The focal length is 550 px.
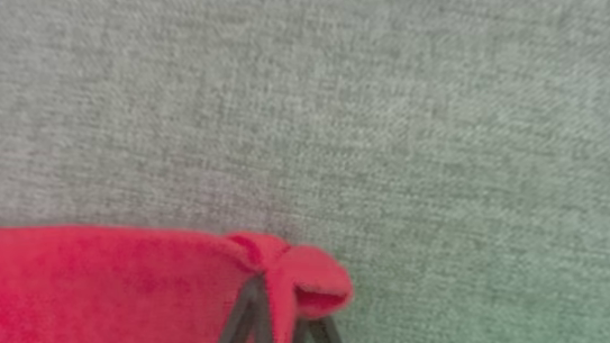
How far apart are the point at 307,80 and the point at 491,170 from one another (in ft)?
0.12

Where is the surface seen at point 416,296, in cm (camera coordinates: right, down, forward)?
(1.9, 2.1, 9.4)

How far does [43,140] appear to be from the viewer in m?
0.10

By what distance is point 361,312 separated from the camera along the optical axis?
9.4 centimetres

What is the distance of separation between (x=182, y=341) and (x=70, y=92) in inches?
1.95

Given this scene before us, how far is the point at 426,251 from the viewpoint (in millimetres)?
95

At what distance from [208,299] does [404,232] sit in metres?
0.04

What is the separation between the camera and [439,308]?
0.309 feet

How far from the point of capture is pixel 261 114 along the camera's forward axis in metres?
0.10

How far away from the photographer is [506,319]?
94 mm

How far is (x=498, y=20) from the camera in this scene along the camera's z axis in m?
0.10

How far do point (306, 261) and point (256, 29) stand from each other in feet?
0.14

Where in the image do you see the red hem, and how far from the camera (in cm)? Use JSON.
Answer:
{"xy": [294, 274], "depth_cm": 8.6}

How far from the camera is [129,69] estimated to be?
0.331 feet

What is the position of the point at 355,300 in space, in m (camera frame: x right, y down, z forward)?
(0.009, 0.022, 0.094)
